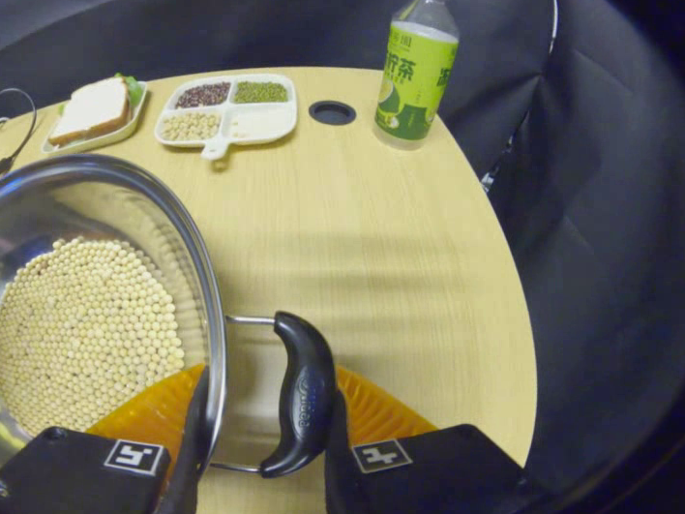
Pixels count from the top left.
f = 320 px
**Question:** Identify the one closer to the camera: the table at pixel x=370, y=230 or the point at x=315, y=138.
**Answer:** the table at pixel x=370, y=230

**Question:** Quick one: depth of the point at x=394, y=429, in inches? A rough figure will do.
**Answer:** approx. 3in

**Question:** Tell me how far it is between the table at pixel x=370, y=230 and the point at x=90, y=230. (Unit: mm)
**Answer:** approx. 224mm

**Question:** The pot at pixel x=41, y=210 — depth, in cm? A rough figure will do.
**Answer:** approx. 15cm

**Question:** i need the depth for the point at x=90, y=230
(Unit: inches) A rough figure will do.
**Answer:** approx. 7in

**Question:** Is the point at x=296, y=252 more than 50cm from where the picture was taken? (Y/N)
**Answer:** N

